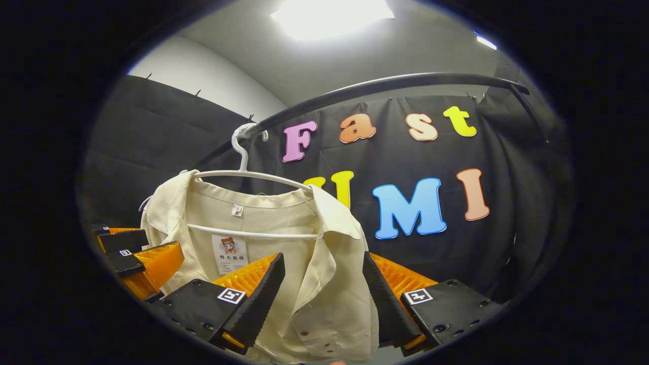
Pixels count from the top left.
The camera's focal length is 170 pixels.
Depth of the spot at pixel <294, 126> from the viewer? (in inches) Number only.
44.6

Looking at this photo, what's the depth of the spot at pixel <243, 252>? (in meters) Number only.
0.207

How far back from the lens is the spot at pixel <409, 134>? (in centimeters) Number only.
78.6

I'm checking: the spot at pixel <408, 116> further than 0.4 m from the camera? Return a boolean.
true

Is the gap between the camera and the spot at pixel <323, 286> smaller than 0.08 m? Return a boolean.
false

